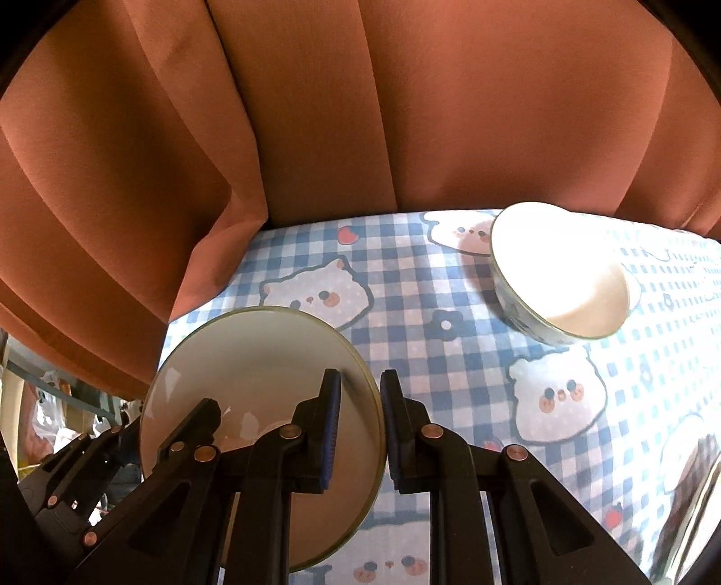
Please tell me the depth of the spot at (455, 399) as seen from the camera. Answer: 0.18 metres
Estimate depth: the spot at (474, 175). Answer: 0.24 metres
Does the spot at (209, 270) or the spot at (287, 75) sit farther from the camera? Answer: the spot at (209, 270)
